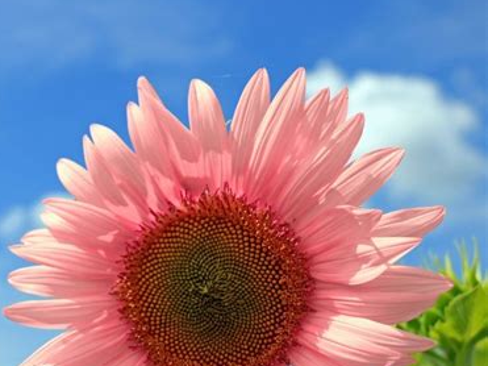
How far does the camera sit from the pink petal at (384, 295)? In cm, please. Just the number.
49.5
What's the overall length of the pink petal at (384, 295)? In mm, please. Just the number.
44
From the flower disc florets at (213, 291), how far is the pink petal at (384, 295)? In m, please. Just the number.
0.088
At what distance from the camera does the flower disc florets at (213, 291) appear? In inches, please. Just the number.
22.3
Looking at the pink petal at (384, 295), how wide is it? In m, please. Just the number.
0.015
